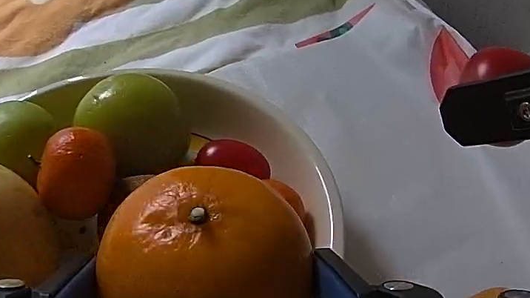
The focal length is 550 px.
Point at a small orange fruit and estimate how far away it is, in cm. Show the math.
Position in the image: (76, 173)
Opposite edges: (65, 218), (87, 128)
Size in pixels = √((87 − 65)² + (218 − 128)²) = 93 px
Real size ≈ 3.8 cm
Distance from the camera = focal length × real size ÷ size in pixels = 550 × 3.8 ÷ 93 = 22.5 cm
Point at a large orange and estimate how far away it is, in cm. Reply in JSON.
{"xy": [204, 263], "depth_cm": 12.5}
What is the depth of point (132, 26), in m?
0.722
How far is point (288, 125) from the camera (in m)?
0.258
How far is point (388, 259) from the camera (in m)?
0.240
